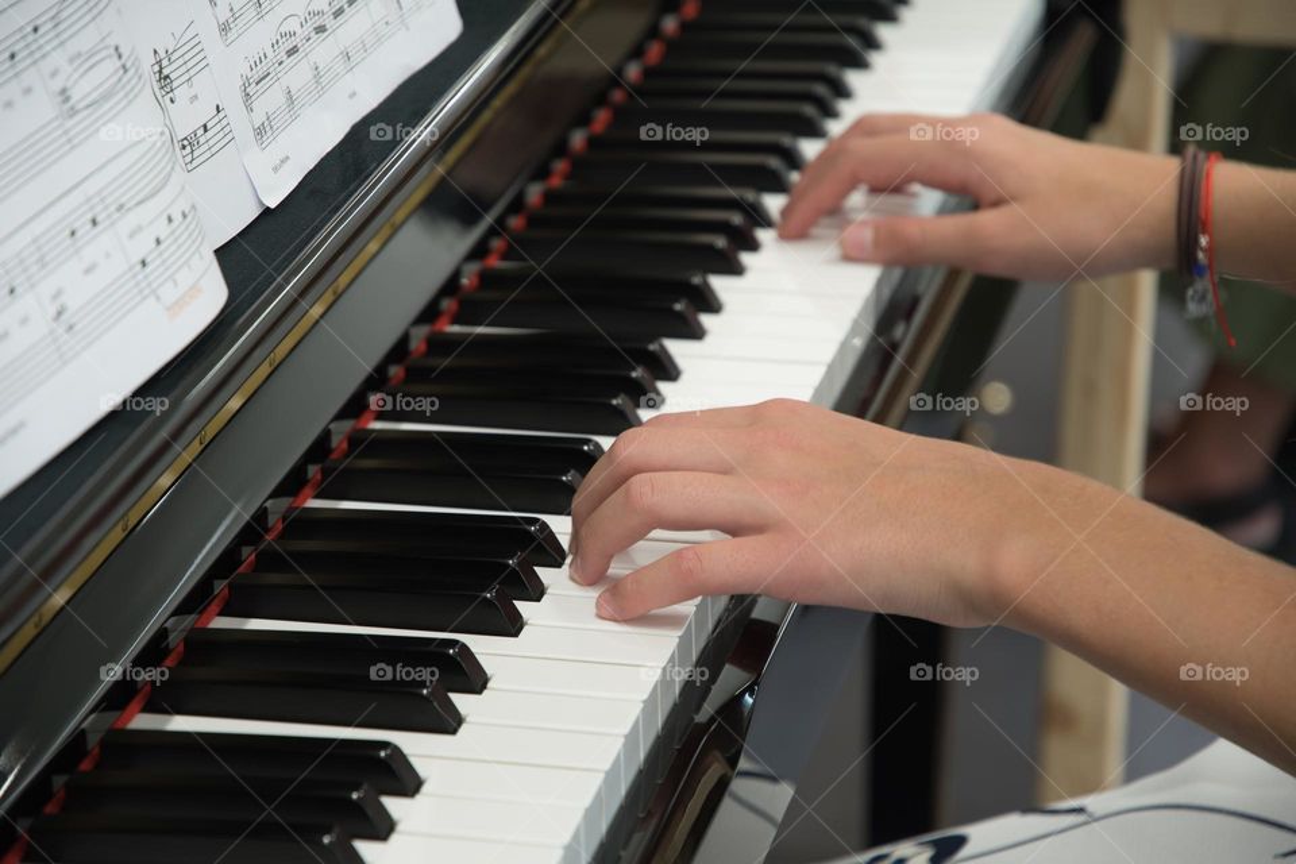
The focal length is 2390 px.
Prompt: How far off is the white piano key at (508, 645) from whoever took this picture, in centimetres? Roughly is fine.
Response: 74 centimetres.

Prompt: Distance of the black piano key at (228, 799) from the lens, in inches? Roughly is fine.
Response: 27 inches.

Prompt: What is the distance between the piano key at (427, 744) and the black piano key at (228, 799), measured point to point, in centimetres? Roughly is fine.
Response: 6 centimetres.

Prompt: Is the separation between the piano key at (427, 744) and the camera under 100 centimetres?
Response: Yes.

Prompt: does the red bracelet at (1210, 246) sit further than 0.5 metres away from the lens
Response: Yes.

